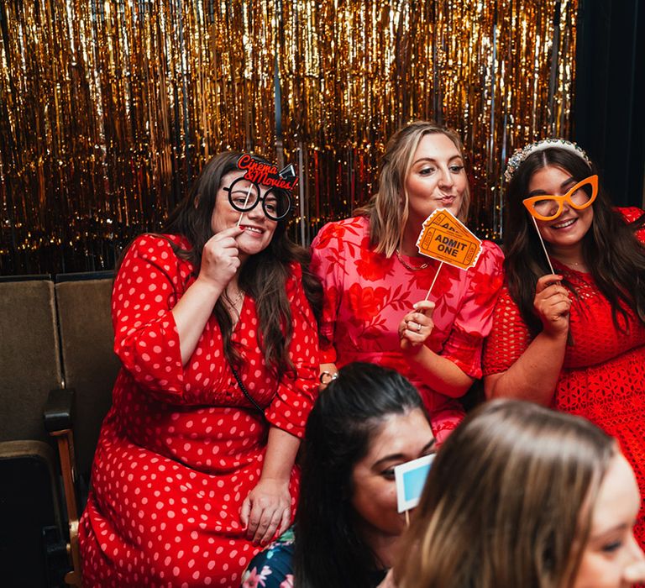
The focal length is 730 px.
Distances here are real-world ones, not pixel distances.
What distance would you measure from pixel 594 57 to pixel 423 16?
662 millimetres

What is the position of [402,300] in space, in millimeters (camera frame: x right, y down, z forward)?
(224, 18, 2055)

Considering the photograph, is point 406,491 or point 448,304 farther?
point 448,304

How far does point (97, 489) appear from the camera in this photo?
6.23 ft

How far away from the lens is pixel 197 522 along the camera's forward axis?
1.72m

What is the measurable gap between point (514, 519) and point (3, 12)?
246 centimetres

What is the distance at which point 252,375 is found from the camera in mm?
1891

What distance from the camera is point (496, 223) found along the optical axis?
2.94 meters

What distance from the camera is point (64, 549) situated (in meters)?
1.99

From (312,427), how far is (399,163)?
1.03 metres

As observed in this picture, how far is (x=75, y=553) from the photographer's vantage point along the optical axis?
6.40ft

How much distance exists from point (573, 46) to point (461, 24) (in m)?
0.45

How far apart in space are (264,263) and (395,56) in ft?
3.77

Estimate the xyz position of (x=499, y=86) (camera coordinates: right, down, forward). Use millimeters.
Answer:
(682, -799, 2836)

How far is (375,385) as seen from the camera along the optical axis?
4.10 feet

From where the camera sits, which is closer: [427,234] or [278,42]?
[427,234]

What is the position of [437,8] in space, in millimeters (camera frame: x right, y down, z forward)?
(428, -1064, 2742)

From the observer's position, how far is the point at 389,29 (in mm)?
2719

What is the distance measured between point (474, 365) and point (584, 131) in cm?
130

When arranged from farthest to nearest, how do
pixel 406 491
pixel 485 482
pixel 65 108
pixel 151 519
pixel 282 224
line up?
pixel 65 108
pixel 282 224
pixel 151 519
pixel 406 491
pixel 485 482

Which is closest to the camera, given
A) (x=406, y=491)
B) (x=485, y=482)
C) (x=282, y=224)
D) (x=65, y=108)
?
(x=485, y=482)

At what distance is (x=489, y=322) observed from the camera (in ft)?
6.73

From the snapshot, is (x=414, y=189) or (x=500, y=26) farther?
(x=500, y=26)
